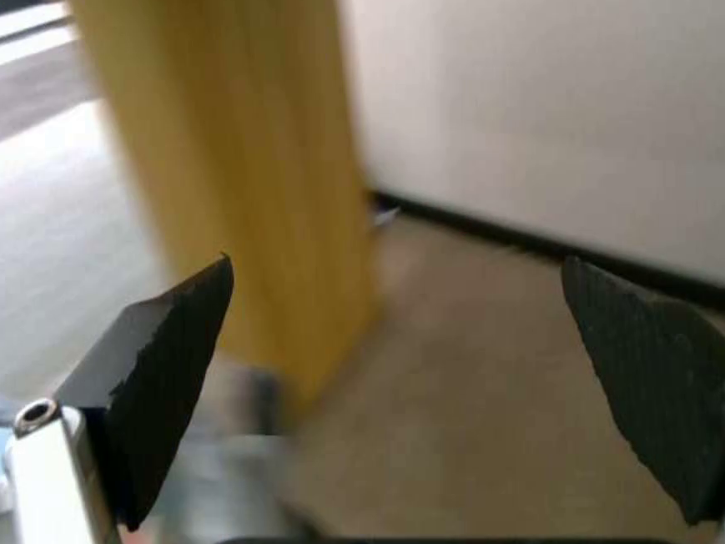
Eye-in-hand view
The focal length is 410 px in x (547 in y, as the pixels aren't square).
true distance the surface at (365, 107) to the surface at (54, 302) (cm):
95.8
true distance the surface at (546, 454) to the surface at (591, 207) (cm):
37.3
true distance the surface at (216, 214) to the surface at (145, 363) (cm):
53.1
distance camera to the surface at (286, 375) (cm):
76.7
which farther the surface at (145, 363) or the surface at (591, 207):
surface at (591, 207)
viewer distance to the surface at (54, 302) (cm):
113.9
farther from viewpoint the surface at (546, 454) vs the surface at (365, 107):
surface at (365, 107)
